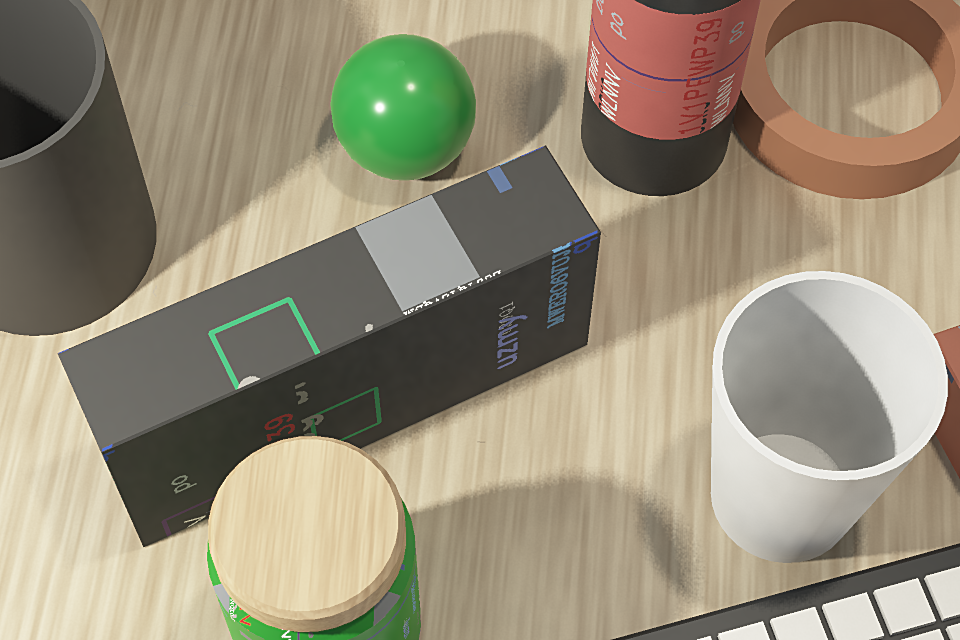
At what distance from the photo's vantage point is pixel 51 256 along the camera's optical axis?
63.5cm

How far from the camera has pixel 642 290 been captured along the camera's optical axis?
69.0cm

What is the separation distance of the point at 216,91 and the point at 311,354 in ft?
0.63

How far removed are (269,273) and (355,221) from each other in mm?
113

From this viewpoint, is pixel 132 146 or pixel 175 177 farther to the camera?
pixel 175 177

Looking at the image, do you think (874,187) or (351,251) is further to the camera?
(874,187)

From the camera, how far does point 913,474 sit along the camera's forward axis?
65.4cm

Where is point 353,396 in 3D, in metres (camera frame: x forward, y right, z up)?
(0.619, -0.044, -0.027)

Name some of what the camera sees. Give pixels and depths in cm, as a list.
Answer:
- box (341, 337): 58.5 cm

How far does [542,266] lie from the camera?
606 millimetres

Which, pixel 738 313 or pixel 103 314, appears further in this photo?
pixel 103 314

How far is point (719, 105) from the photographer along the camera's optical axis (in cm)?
66.7

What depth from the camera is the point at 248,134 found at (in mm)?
725

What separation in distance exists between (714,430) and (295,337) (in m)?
0.14

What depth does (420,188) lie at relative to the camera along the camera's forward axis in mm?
712

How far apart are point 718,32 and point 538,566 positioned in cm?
19.9

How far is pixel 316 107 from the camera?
731mm

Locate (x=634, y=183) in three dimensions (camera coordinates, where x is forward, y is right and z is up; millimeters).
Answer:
(706, 61, 54)
